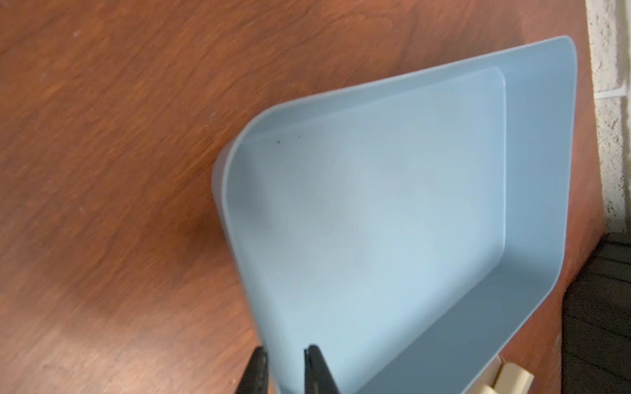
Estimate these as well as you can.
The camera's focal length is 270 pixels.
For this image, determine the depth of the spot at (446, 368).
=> I'd estimate 19.8 centimeters.
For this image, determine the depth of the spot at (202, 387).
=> I'd estimate 12.9 centimeters.
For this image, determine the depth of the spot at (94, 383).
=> I'd estimate 10.3 centimeters.
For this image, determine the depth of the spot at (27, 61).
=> I'd estimate 8.1 centimeters.
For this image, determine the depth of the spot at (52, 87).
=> I'd estimate 8.5 centimeters.
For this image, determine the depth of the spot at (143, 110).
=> I'd estimate 10.1 centimeters.
